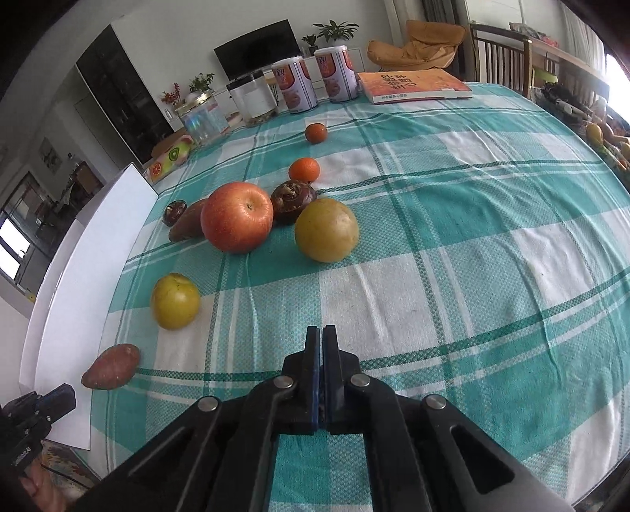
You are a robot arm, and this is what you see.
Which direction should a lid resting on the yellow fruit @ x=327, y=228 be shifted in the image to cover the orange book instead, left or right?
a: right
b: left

a: right

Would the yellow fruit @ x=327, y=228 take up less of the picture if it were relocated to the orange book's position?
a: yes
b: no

a: yes

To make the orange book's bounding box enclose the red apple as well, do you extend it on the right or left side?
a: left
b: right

a: left

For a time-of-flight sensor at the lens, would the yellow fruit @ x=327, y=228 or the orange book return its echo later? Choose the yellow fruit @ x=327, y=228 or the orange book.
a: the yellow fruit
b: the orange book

b: the orange book

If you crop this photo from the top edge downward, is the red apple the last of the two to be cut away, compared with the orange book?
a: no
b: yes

b: yes

